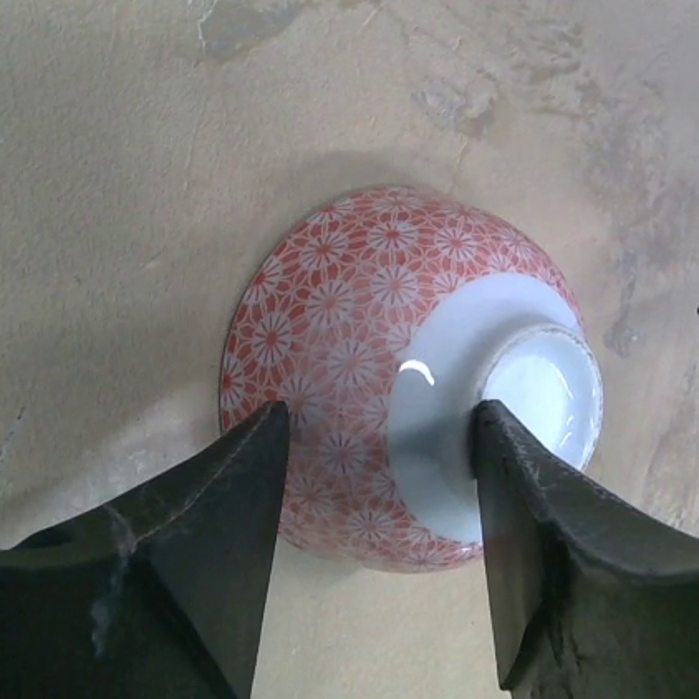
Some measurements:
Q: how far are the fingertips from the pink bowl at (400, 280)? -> Approx. 0.031 m.
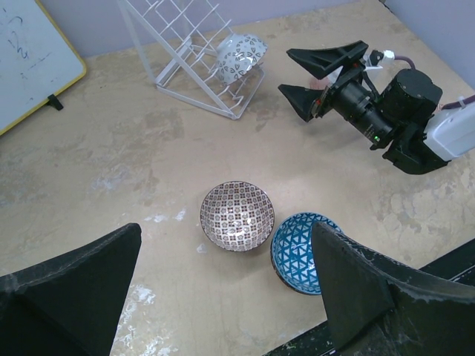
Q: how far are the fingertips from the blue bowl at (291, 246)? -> Approx. 0.334 m.
